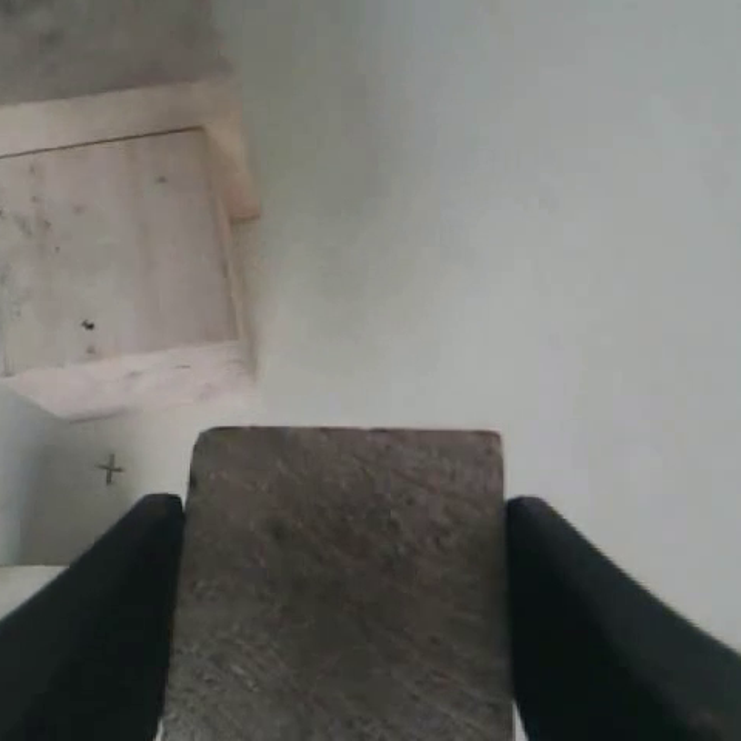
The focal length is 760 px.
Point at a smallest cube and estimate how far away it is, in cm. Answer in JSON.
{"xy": [116, 277], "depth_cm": 19.1}
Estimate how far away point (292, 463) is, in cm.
10.3
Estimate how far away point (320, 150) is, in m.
0.271
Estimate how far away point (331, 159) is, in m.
0.270
